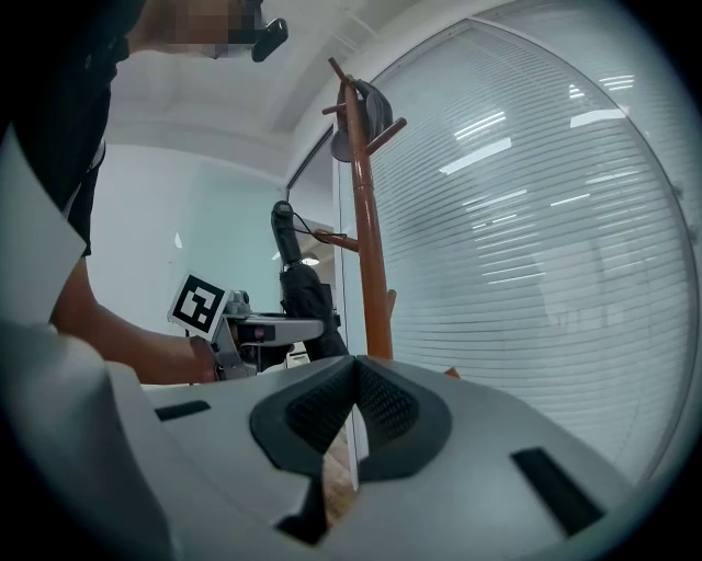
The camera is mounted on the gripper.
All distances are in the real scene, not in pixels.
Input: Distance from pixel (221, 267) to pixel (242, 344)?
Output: It's about 125.9 cm.
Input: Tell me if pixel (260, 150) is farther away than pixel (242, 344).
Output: Yes
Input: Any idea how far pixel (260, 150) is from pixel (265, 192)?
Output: Roughly 59.6 cm.
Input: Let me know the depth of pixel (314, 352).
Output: 20.8 cm, roughly.
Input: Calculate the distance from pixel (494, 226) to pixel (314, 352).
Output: 44.2 cm or so.
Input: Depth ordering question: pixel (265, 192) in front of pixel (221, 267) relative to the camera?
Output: No
